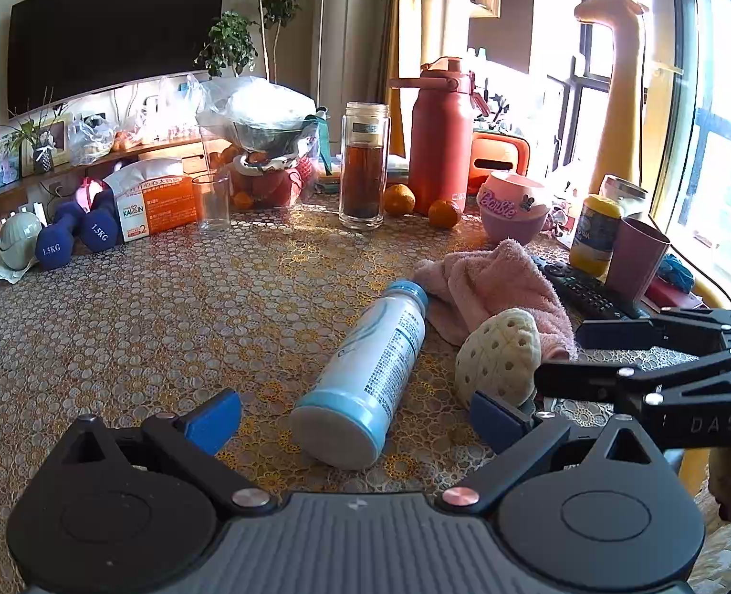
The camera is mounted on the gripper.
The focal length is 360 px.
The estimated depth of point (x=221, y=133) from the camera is 46cm.
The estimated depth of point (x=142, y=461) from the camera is 8cm.
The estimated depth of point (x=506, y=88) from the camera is 183cm.
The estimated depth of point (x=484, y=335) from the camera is 21cm.
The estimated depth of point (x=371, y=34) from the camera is 136cm.
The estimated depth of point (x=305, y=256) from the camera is 42cm.
